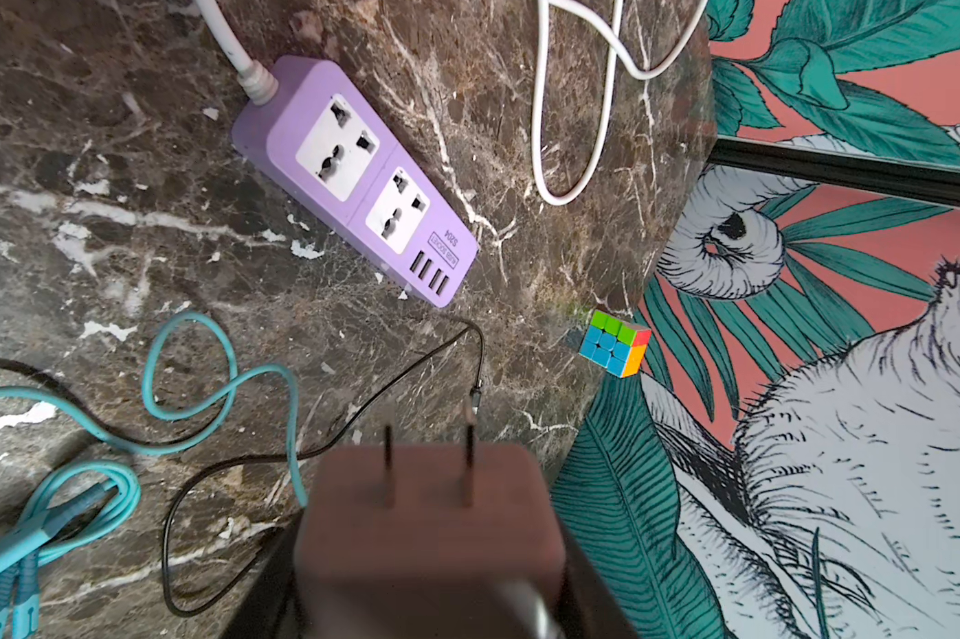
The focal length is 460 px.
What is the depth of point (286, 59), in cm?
20.4
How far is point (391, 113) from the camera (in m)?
0.261
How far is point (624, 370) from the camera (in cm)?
54.0
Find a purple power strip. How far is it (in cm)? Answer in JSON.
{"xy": [317, 138], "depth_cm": 19.9}
